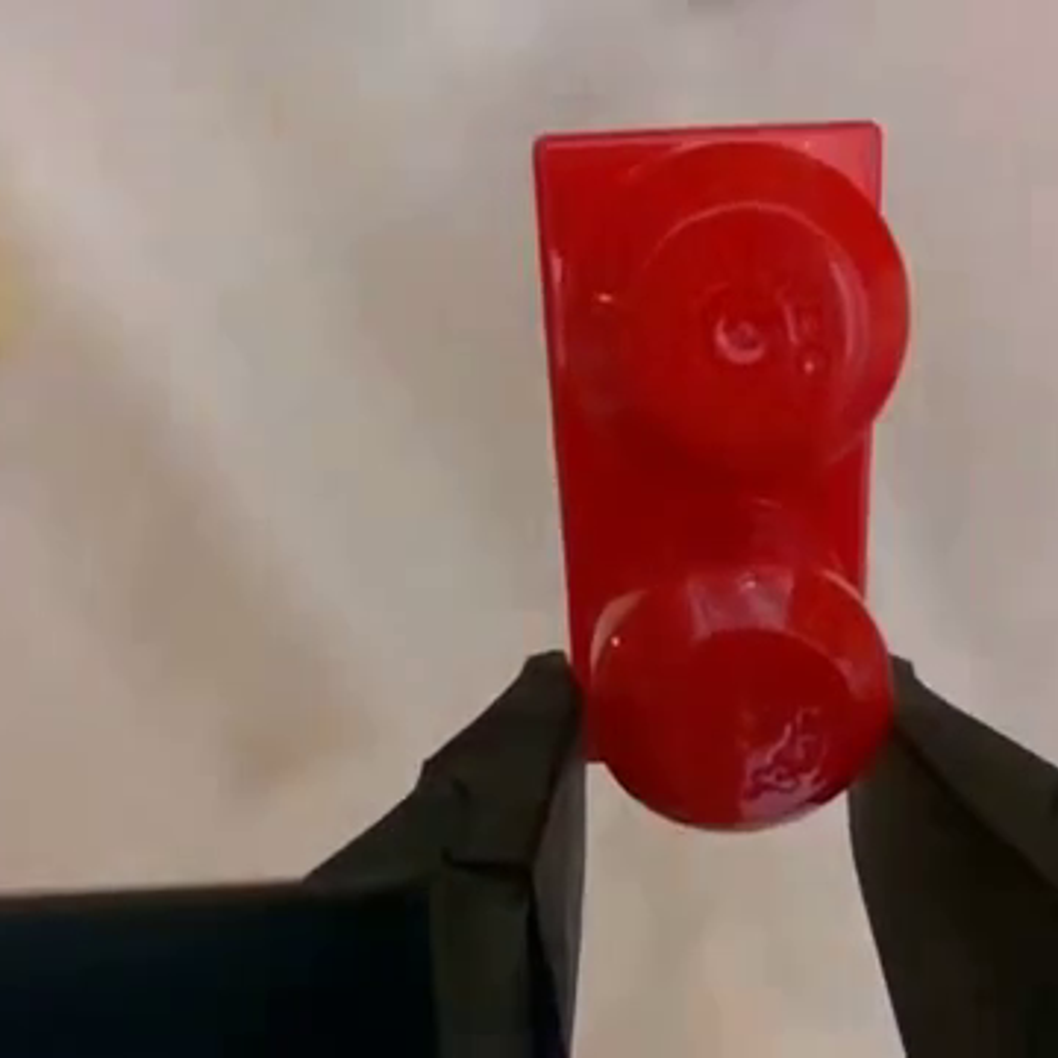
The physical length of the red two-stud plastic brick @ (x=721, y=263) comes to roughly 64 millimeters.
